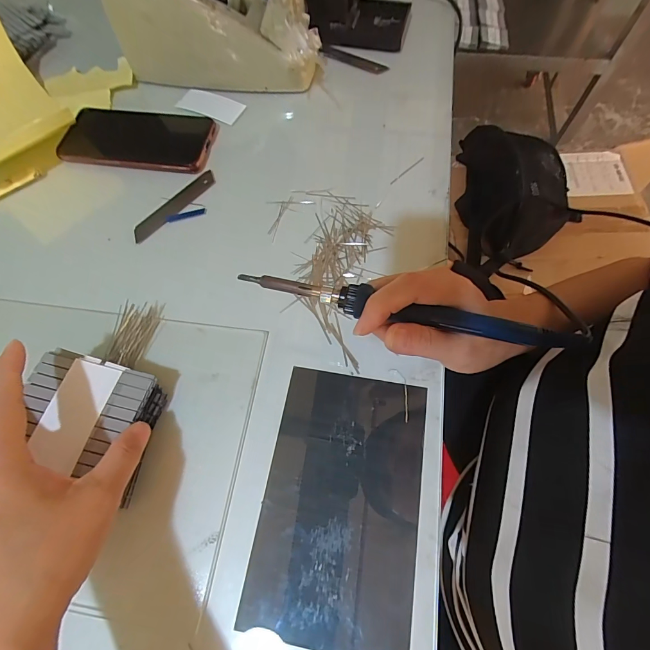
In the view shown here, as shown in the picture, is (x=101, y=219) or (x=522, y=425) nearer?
(x=522, y=425)

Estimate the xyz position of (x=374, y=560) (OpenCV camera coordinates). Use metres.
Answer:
(0.032, 0.153, 0.233)

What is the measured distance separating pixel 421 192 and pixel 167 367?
28.3cm

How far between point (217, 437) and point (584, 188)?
732 mm

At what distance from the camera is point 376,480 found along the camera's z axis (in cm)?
25.4

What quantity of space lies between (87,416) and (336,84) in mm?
428

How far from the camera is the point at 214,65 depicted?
0.412 metres

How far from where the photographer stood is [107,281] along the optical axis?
0.379 metres

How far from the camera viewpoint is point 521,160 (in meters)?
0.653

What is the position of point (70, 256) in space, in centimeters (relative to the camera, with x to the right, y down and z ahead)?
(-25.7, -6.9, 36.2)

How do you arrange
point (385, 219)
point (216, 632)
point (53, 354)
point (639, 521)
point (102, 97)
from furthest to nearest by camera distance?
1. point (102, 97)
2. point (385, 219)
3. point (53, 354)
4. point (216, 632)
5. point (639, 521)

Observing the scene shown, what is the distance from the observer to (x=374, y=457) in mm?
259

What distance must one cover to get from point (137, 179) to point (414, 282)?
0.328m

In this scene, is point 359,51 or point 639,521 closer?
point 639,521

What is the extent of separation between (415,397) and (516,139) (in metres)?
0.598

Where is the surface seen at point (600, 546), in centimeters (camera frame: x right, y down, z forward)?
(14.2, 11.4, 18.4)

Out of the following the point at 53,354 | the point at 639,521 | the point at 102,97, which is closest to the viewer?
the point at 639,521

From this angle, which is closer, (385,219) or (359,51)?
(385,219)

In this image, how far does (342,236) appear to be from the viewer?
33.6 centimetres

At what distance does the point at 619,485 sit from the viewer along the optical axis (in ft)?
0.637

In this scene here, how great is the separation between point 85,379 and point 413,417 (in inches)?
9.35

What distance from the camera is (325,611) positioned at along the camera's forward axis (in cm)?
22.4

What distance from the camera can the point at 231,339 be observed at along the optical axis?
0.980ft
